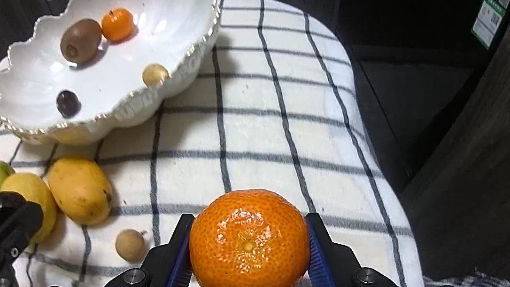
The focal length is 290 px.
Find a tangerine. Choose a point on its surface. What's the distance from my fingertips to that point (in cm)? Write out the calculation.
Where the fingertips would meet: at (252, 225), depth ≈ 12.9 cm
Tangerine: at (248, 242), depth ≈ 9.0 cm
Ahead = object depth - fingertip depth = 9.0 - 12.9 = -3.9 cm
Right of the fingertips ≈ -0.2 cm
Down from the fingertips ≈ -0.5 cm
Distance = √(ahead² + right² + down²) = √((-3.9)² + (-0.2)² + (-0.5)²) = 3.9 cm
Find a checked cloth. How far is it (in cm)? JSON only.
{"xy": [269, 115], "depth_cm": 27.1}
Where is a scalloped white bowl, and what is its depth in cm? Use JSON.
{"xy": [175, 15], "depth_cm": 34.2}
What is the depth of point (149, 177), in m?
0.234
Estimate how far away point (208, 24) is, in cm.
27.9
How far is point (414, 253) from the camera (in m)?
0.185
